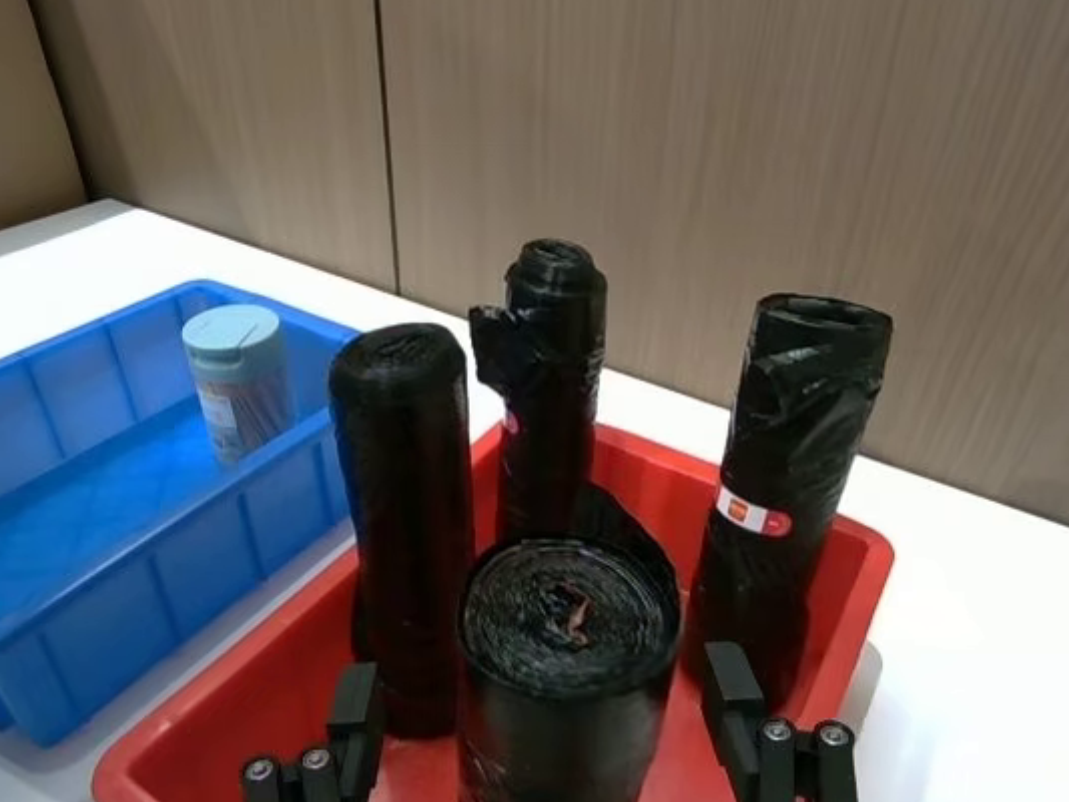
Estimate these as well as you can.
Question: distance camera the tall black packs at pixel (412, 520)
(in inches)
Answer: 9.7

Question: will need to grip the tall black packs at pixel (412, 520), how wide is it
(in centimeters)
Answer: 3.9

